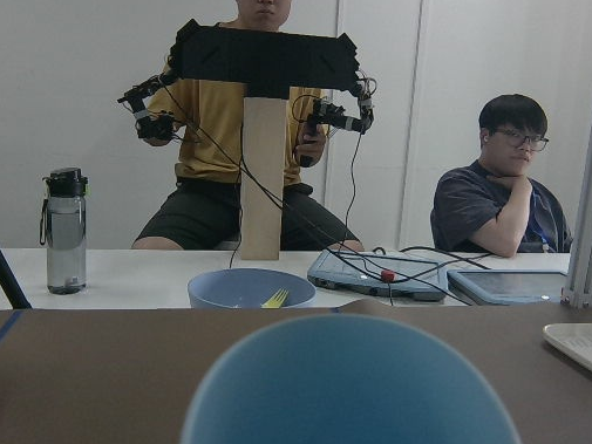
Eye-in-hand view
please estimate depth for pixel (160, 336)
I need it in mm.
626 millimetres
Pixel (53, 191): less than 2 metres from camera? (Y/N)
Y
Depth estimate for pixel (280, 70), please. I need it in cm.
126.2 centimetres
